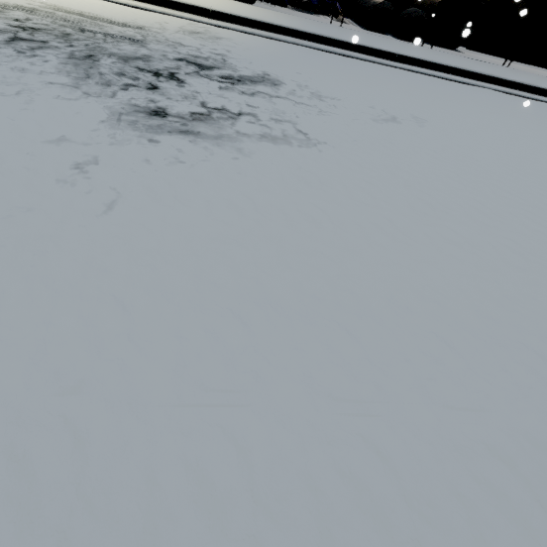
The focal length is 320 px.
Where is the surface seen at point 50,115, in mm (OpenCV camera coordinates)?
(-2139, -1510, 2930)

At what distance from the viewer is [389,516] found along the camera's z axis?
4.19ft

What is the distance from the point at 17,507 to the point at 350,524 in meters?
1.19

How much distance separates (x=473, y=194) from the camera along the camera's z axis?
12.1 ft

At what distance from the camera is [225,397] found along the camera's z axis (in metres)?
1.46

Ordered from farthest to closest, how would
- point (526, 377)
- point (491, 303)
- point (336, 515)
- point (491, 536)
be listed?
point (491, 303) → point (526, 377) → point (491, 536) → point (336, 515)

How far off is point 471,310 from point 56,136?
3607 millimetres

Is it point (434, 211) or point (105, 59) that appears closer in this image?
point (434, 211)

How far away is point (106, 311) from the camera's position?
5.36 feet

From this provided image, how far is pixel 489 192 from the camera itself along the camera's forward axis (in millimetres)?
3824

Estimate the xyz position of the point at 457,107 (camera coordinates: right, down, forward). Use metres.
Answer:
(3.76, -3.42, 6.73)

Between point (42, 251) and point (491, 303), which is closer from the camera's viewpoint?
point (42, 251)

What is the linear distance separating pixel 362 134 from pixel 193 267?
3453 mm

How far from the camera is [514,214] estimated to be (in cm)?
355

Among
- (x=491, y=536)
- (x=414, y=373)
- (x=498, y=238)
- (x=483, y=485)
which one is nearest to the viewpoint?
(x=491, y=536)

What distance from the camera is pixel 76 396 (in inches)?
51.9

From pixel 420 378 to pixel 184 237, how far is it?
5.54 ft

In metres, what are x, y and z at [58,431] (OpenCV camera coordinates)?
(-0.85, 0.63, 1.22)

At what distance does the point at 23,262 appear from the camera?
1723 millimetres

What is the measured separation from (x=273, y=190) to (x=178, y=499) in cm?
234

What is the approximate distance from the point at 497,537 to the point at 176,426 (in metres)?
1.38

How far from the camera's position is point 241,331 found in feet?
5.71

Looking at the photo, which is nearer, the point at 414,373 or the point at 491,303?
the point at 414,373
